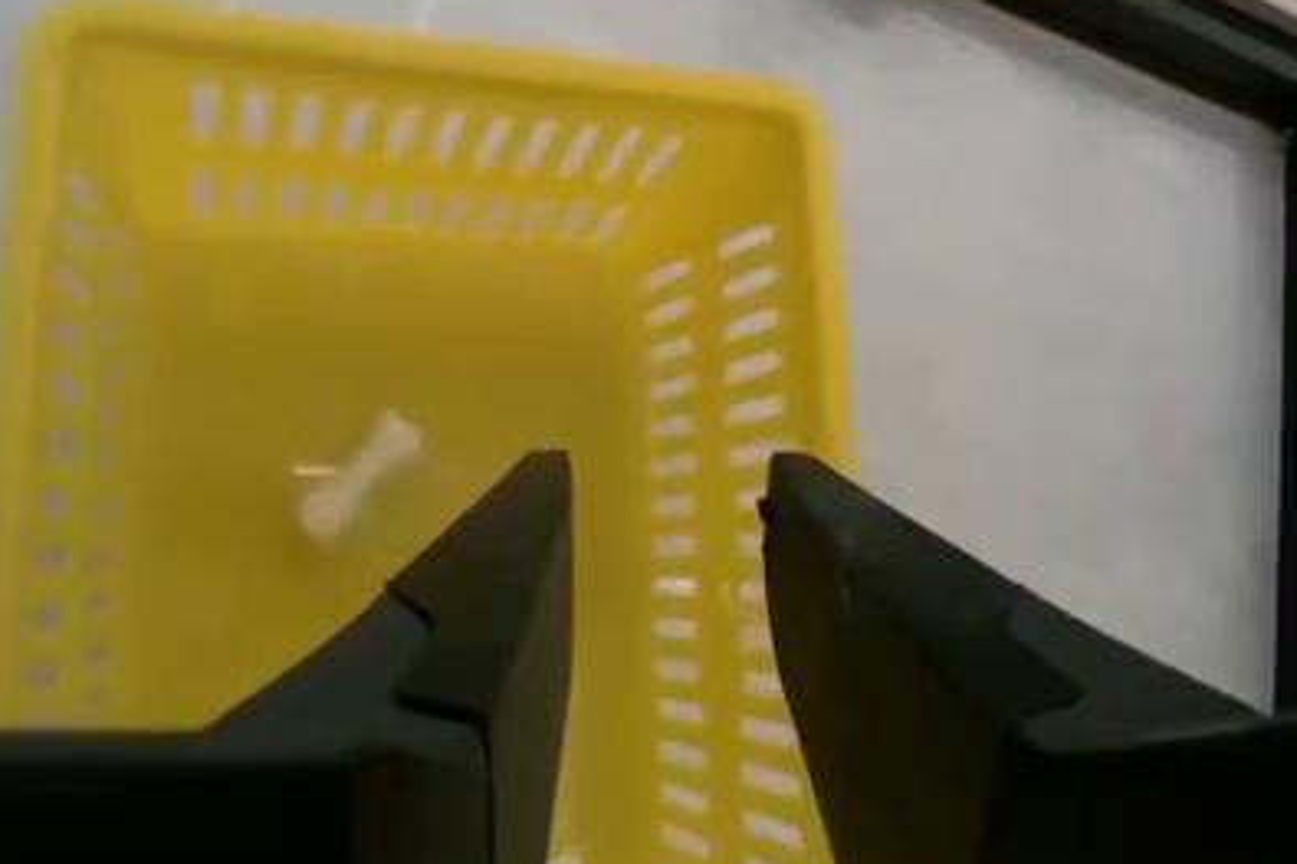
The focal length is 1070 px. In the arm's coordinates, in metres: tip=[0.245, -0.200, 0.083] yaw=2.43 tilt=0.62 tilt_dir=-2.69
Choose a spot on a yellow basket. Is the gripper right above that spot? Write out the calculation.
Yellow basket: pixel (205, 405)
Going straight down, the gripper lands at: (511, 529)
Gap right in the image ≈ -0.055 m
Gap up in the image ≈ 0.020 m
Image right, in the arm's axes = (cos(yaw), sin(yaw)) = (cos(2.43), sin(2.43)) = (-0.757, 0.653)
Image up, in the arm's axes = (-sin(yaw), cos(yaw)) = (-0.653, -0.757)
Move = gap right × image right + gap up × image up = -0.055 × (-0.757, 0.653) + 0.020 × (-0.653, -0.757) = (0.029, -0.051) m
Target = tip + move = (0.245, -0.200) + (0.029, -0.051) = (0.274, -0.251) m
Length of the move = √(0.029² + (-0.051)²) = 0.059 m
Lined up (within 0.02 m)? 0.059 ≥ 0.02, so no
